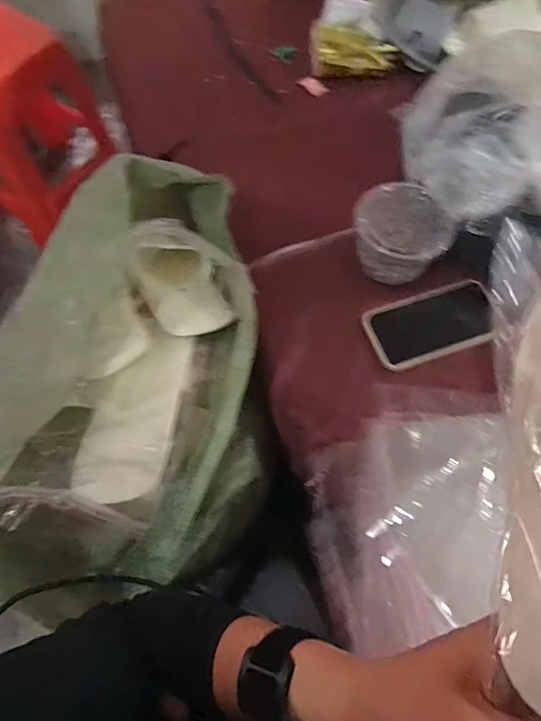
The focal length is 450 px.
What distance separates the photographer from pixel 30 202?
1424mm

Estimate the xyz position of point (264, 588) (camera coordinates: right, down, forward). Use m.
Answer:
(-0.006, 0.244, 0.479)

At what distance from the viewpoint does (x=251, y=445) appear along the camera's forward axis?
21.21 inches

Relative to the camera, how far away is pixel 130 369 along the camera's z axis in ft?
1.64

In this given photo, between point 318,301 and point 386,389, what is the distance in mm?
149

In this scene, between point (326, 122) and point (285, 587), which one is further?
point (326, 122)

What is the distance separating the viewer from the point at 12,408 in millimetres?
467

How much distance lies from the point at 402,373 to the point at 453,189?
220 mm

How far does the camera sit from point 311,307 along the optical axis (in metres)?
0.58

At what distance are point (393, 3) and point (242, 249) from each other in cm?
43.6

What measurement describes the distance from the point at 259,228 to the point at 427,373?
356 mm

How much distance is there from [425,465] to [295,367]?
0.587 feet

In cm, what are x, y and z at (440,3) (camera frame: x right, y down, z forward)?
(25.2, -53.0, 66.5)

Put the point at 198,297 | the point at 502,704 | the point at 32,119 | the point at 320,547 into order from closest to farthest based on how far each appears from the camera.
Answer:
the point at 502,704, the point at 320,547, the point at 198,297, the point at 32,119

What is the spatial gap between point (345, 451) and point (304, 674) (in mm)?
246

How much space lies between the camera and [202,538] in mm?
475

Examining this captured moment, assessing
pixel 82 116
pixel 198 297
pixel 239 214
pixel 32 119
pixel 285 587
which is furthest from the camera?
pixel 82 116

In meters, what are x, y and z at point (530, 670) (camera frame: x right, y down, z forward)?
(0.101, 0.121, 0.175)

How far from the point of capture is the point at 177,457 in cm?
43.8

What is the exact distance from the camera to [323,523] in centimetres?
44.1

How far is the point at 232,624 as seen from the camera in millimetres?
291

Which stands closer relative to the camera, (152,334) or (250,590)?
(250,590)

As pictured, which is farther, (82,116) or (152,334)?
(82,116)
